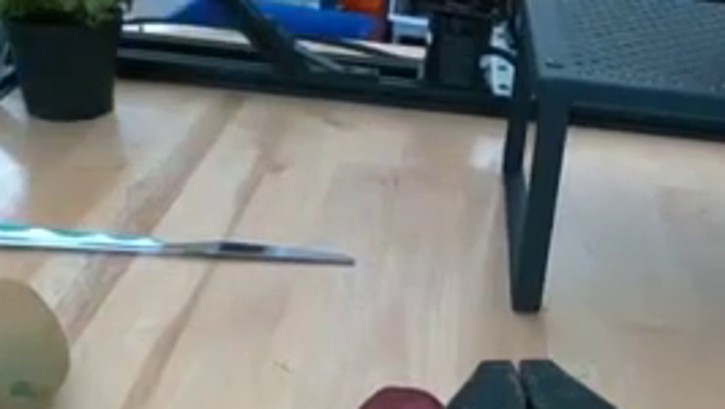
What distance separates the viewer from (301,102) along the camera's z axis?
2.499 ft

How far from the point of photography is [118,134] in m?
0.673

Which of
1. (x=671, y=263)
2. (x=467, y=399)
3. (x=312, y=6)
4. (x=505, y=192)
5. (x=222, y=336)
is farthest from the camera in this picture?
(x=312, y=6)

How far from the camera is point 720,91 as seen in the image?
42.6 cm

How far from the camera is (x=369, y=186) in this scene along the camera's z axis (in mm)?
619

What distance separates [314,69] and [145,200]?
24.1cm

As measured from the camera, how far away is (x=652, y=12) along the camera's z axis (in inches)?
21.91

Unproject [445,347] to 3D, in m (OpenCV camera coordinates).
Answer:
(0.044, 0.074, 0.451)

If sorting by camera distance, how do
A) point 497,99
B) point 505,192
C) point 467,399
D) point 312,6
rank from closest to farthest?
point 467,399
point 505,192
point 497,99
point 312,6

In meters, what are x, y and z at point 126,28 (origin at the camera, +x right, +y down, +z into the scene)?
(-0.219, -0.164, 0.852)

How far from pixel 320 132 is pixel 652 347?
0.338 m

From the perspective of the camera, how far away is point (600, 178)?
660 mm

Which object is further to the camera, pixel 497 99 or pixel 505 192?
pixel 497 99

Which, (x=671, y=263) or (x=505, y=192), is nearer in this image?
(x=671, y=263)

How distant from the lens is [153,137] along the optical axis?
67.2 centimetres

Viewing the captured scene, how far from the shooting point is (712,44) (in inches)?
19.69

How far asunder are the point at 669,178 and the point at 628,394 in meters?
0.291

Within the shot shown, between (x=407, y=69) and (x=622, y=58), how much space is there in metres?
0.358

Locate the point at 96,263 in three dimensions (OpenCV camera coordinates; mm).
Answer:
(-148, 34, 506)

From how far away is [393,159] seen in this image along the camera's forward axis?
666 millimetres

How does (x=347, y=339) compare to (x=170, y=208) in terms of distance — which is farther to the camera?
(x=170, y=208)

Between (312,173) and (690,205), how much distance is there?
275 mm

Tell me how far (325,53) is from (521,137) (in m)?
0.260
